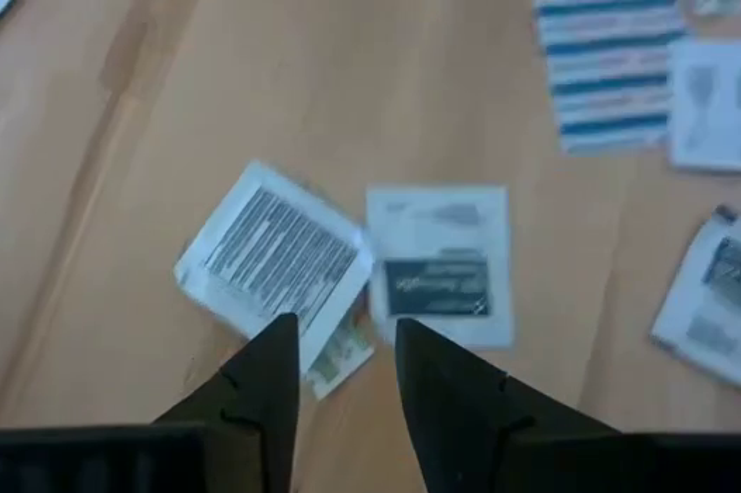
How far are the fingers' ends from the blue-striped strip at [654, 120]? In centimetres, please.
15.1

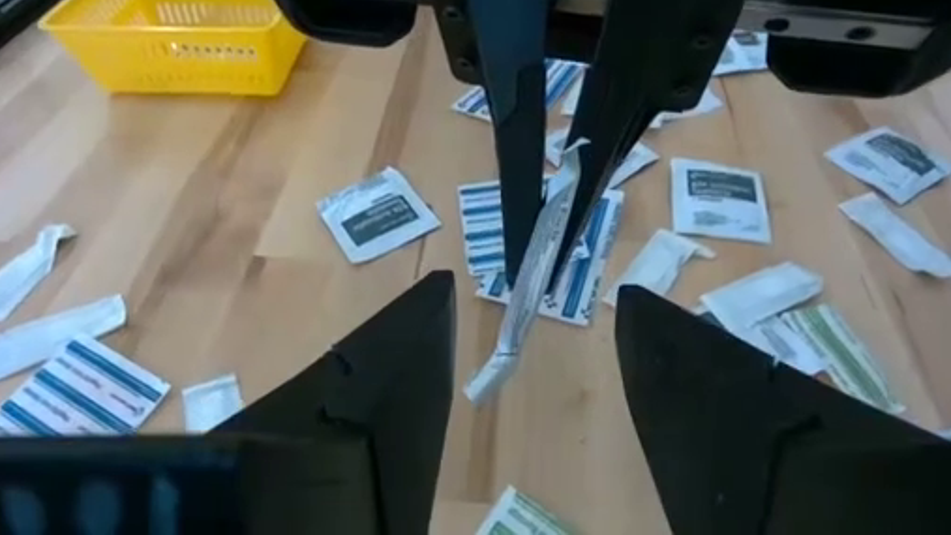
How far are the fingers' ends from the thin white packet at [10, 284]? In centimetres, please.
30.6

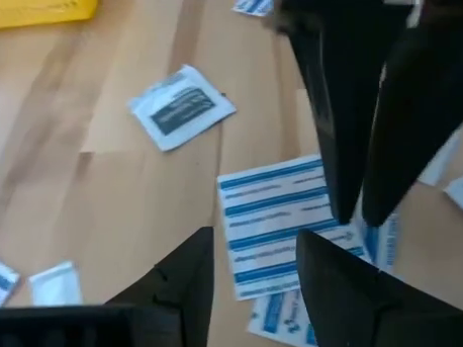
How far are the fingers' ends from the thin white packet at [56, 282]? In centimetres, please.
10.7

